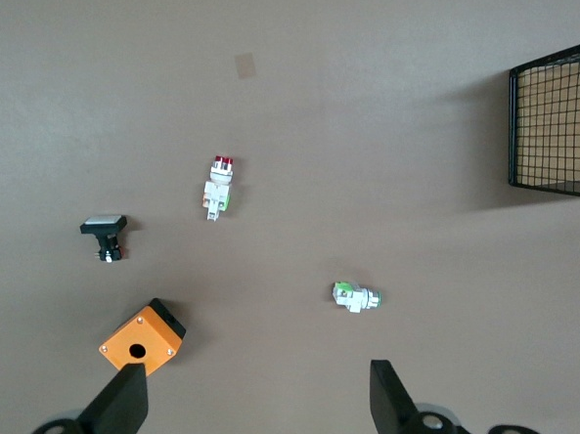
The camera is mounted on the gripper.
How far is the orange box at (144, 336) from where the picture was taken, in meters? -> The z-distance from the camera to the orange box at (144, 336) is 0.481 m.
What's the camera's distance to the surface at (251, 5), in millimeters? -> Seen from the camera, the surface at (251, 5) lies at a depth of 477 mm.
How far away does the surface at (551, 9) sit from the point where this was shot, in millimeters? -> The surface at (551, 9) lies at roughly 496 mm from the camera.
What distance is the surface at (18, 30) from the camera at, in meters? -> The camera is separated from the surface at (18, 30) by 0.469 m.
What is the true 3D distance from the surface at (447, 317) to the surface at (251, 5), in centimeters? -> Between the surface at (447, 317) and the surface at (251, 5), the distance is 51.4 cm.
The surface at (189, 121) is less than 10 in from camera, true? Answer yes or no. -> No
